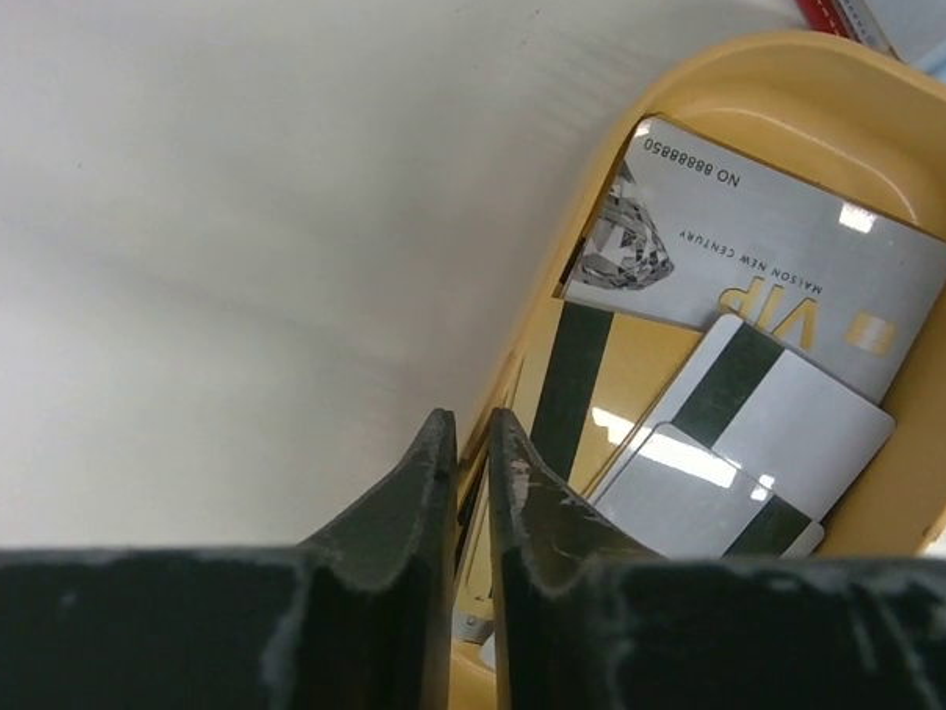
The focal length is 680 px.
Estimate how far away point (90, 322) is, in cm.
18.5
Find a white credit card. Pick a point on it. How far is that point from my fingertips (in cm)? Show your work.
Where the fingertips would meet: at (473, 420), depth ≈ 14.9 cm
White credit card: at (755, 416), depth ≈ 16.1 cm
Forward = object depth - fingertip depth = 16.1 - 14.9 = 1.2 cm
Right of the fingertips ≈ 6.7 cm
Down from the fingertips ≈ 0.1 cm
Total distance = √(forward² + right² + down²) = √(1.2² + 6.7² + 0.1²) = 6.8 cm
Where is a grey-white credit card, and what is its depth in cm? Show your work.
Pixel: (718, 239)
Edge pixels: (602, 204), (913, 338)
Apparent span = √((913 - 602)² + (338 - 204)²) = 339 px
Actual span ≈ 8.1 cm
Depth = focal length × actual span / apparent span = 680 × 8.1 / 339 = 16.2 cm
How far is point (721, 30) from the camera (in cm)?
16.5
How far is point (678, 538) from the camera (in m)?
0.167
